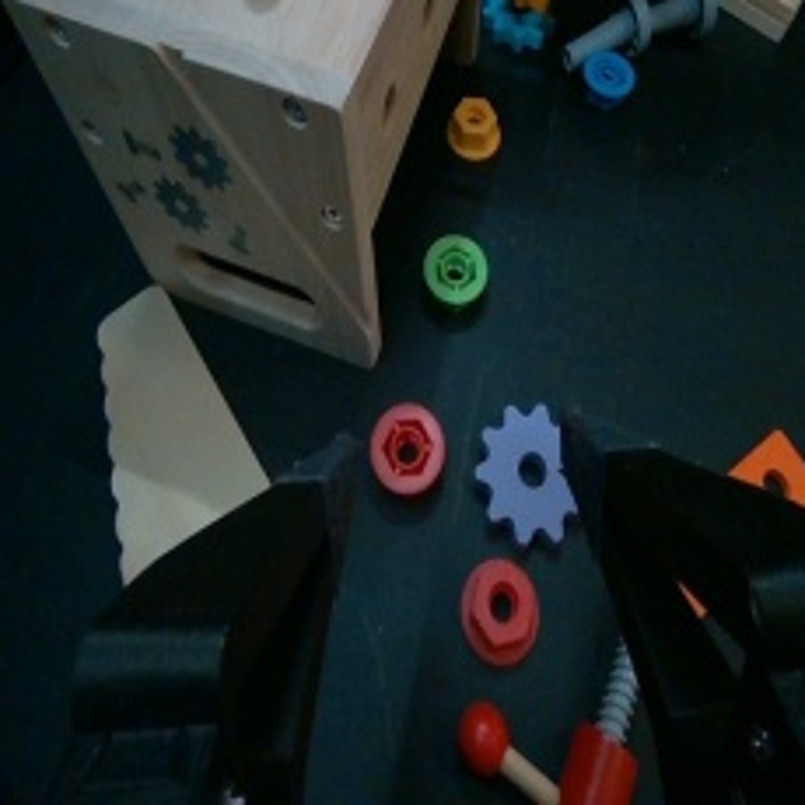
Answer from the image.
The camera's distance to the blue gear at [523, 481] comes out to 239 mm.
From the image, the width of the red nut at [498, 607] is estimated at 28 mm.
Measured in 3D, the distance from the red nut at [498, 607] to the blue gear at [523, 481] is 42 mm.
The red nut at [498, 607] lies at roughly 220 mm from the camera.
